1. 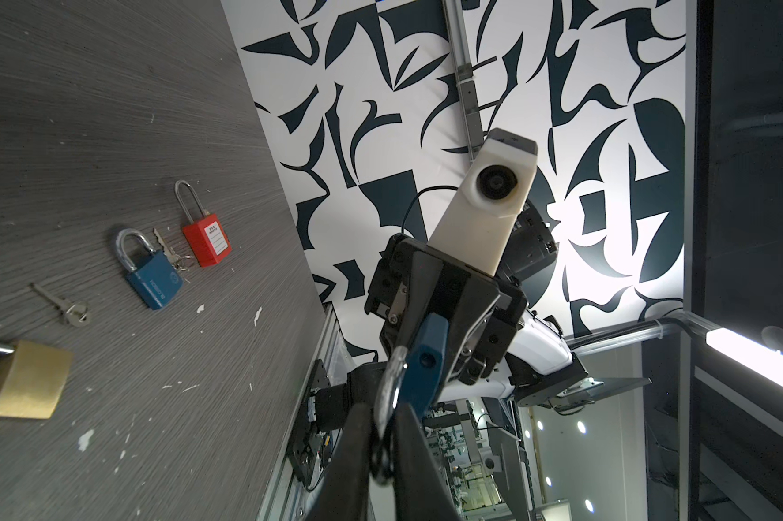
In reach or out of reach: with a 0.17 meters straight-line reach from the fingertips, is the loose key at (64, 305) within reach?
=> no
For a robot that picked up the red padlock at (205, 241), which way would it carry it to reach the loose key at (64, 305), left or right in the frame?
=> left
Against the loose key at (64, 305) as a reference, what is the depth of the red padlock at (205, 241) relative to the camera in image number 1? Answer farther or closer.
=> farther
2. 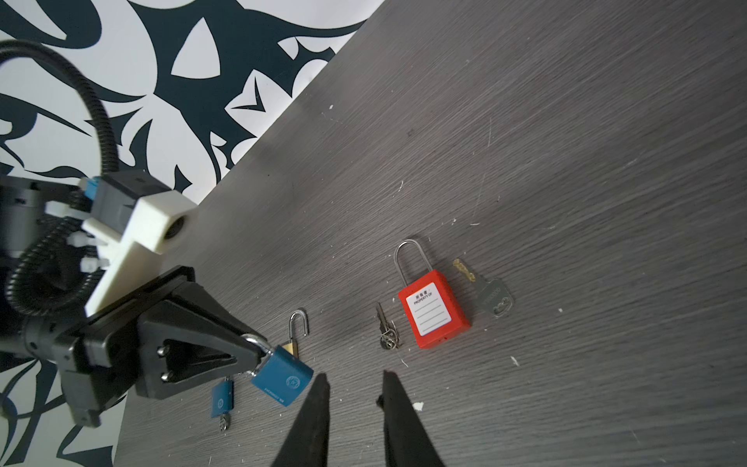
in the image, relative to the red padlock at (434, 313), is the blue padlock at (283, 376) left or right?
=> left
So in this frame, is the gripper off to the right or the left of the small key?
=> left
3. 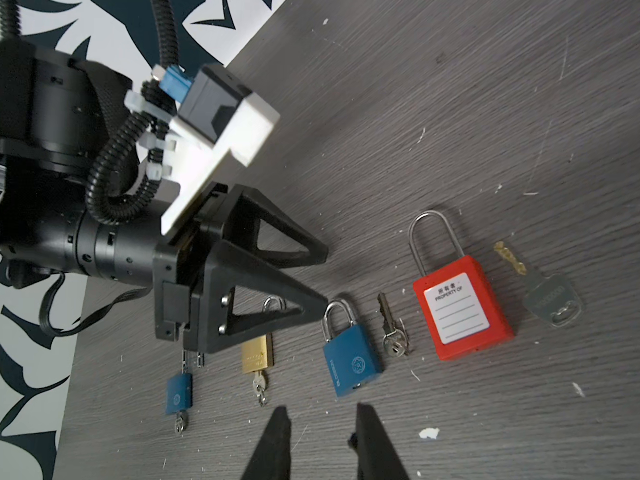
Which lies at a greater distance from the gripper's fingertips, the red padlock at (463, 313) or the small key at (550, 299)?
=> small key
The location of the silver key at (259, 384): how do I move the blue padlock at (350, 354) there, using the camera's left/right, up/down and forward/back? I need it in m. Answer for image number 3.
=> left by 0.076, down by 0.047 and forward by 0.064
